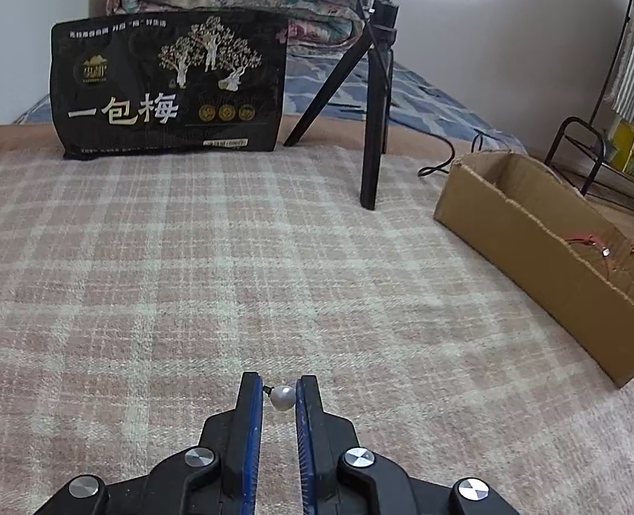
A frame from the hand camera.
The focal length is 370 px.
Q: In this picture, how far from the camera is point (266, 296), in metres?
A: Roughly 0.228 m.
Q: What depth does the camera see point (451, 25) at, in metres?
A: It's about 1.398 m away.
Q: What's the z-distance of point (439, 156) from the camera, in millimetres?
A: That's 486 mm.
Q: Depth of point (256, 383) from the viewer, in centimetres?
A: Maybe 10.9 cm.
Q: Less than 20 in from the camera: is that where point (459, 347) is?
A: yes
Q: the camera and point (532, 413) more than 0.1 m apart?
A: yes
